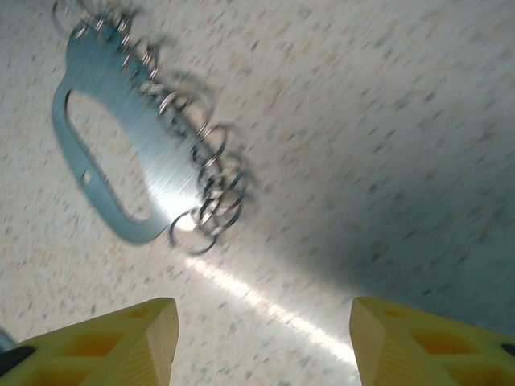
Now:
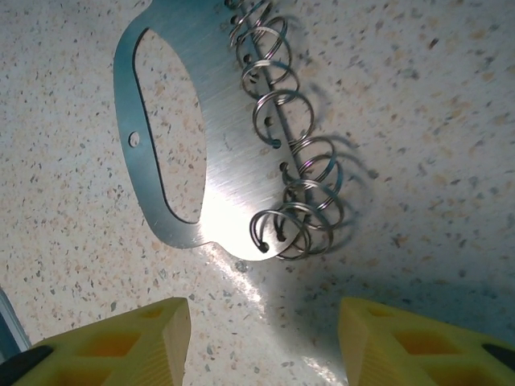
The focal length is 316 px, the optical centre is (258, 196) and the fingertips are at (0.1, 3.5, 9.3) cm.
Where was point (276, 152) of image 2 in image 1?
[186, 141]
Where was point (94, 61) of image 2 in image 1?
[33, 122]
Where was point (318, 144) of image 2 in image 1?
[216, 133]
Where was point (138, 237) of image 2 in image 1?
[98, 248]
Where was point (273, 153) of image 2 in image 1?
[184, 143]
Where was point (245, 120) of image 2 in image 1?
[157, 128]
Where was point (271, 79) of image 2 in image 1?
[167, 93]
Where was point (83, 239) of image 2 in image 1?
[58, 265]
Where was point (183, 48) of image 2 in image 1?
[101, 93]
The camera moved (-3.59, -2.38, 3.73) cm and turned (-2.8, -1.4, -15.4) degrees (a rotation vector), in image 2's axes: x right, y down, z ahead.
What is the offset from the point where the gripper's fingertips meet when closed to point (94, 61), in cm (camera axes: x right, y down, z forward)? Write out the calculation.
Same point in image 1: (33, 122)
Lens distortion: small
Corrected for the turn = (33, 122) rotated by (2.8, 1.4, 15.4) degrees = (70, 51)
Parallax in x = 70 − 94 = -24 px
Pixels from centre = 70 − 258 = -188 px
Depth = (focal length × move right − pixels from centre × move ahead) ÷ parallax = (316 × (-3.59) − (-188) × 3.73) ÷ (-24) = (-1134.44 − (-701.24)) ÷ (-24) = -433.2 ÷ (-24) = 18.1 cm
Right of the camera = (x − centre x) × depth ÷ focal length = (94 − 258) × 18.1 ÷ 316 = -9.4 cm
Down from the camera = (y − centre y) × depth ÷ focal length = (61 − 196) × 18.1 ÷ 316 = -7.7 cm
From the fingertips = (right, down, depth) − fingertips = (-9.4, -7.7, 18.1) − (0.1, 3.5, 9.3) = (-9.5, -11.2, 8.8) cm
Between the fingers? no
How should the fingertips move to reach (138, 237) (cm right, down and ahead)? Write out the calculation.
Same point in image 1: (98, 248)
Lens distortion: small
Corrected for the turn = (98, 248) rotated by (2.8, 1.4, 15.4) degrees = (102, 189)
Parallax in y = 189 − 237 = -48 px
Pixels from centre = 189 − 196 = -7 px
Depth = (focal length × move down − pixels from centre × move ahead) ÷ parallax = (316 × (-2.38) − (-7) × 3.73) ÷ (-48) = (-752.08 − (-26.11)) ÷ (-48) = -725.97 ÷ (-48) = 15.1 cm
Right of the camera = (x − centre x) × depth ÷ focal length = (138 − 258) × 15.1 ÷ 316 = -5.7 cm
Down from the camera = (y − centre y) × depth ÷ focal length = (237 − 196) × 15.1 ÷ 316 = 2.0 cm
From the fingertips = (right, down, depth) − fingertips = (-5.7, 2.0, 15.1) − (0.1, 3.5, 9.3) = (-5.8, -1.5, 5.8) cm
Between the fingers? no
